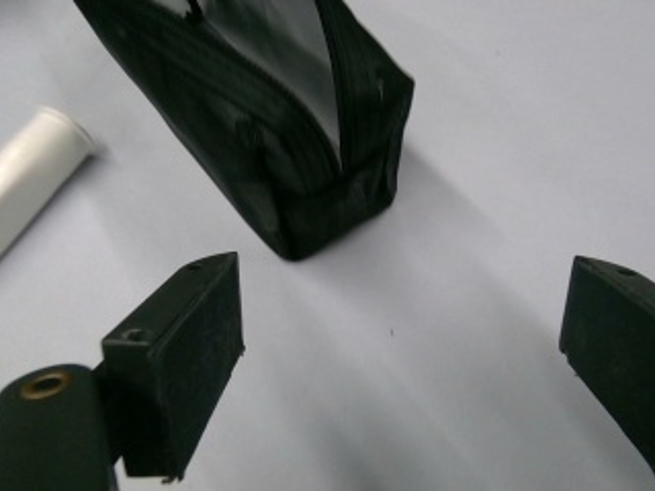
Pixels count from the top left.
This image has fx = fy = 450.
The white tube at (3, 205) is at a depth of 18 centimetres.
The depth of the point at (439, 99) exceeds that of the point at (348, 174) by 8 centimetres.
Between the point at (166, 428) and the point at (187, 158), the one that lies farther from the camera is the point at (187, 158).
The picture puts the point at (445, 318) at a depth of 16 centimetres.
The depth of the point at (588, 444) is 13 centimetres.
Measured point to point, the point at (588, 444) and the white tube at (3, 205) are 23 centimetres apart.
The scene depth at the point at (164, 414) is 7 centimetres.
